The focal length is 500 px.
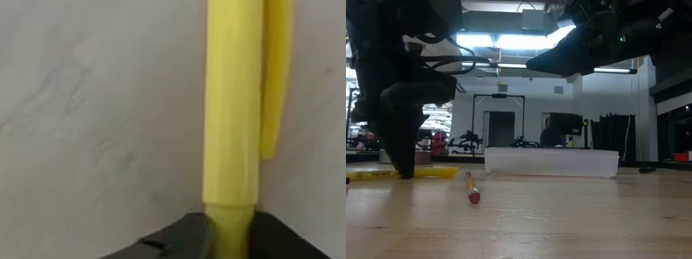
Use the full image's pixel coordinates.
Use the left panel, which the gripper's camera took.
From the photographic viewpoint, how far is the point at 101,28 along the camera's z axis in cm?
10.4

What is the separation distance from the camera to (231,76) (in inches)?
3.96

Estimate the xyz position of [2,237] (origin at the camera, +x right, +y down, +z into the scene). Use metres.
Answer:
(-0.037, 0.023, 0.106)

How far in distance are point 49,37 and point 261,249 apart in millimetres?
61

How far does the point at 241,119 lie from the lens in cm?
10.1

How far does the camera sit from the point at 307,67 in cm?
10.5

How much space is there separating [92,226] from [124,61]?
36 millimetres

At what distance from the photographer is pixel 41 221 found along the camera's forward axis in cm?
10.6

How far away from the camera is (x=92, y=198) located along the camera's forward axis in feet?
0.346

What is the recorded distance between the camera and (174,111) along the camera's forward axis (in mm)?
105

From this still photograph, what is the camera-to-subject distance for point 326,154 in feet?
0.346

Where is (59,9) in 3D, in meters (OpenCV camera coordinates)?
(-0.024, -0.025, 0.104)

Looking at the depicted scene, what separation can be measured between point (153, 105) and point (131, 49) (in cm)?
1.3

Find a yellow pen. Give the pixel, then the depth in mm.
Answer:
[233,71], 100 mm
